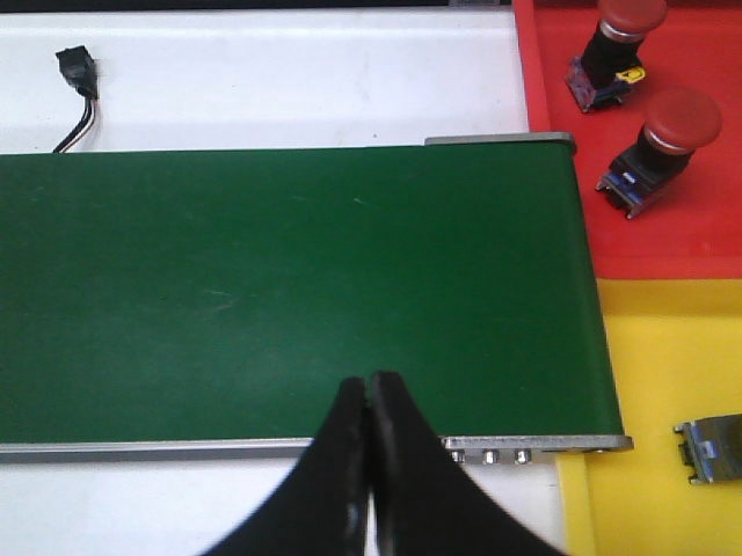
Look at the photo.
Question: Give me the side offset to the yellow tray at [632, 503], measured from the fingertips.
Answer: Right: 0.130m.

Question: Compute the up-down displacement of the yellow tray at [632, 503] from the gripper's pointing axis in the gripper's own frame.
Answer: Down: 0.145m.

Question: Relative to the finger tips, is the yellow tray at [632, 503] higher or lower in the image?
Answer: Lower.

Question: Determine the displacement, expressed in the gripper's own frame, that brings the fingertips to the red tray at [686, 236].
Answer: Right: 0.191m; down: 0.037m; forward: 0.240m.

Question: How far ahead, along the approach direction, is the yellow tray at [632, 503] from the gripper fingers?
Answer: 0.134m.

